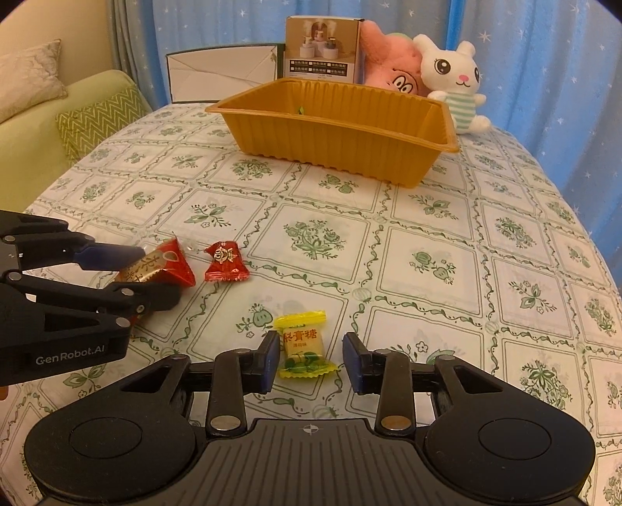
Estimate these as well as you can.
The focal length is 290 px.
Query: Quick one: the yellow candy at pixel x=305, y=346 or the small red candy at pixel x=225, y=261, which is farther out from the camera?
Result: the small red candy
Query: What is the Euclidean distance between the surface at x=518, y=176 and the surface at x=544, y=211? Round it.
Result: 9 cm
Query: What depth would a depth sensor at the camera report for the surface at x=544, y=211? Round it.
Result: 29 cm
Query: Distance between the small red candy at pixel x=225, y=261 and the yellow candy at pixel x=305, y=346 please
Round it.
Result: 9 cm
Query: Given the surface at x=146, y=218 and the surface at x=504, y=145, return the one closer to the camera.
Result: the surface at x=146, y=218
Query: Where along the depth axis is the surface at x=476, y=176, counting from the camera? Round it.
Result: 33 cm
